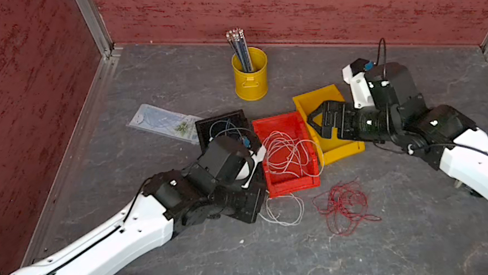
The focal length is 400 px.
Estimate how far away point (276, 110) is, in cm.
109.1
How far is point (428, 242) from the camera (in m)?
0.873
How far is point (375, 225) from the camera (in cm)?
88.4
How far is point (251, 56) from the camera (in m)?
1.063
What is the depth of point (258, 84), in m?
1.045
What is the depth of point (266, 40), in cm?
126.1
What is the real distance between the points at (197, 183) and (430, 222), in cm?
56.2
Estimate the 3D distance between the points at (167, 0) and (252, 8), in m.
0.241
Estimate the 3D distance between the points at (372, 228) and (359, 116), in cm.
33.7
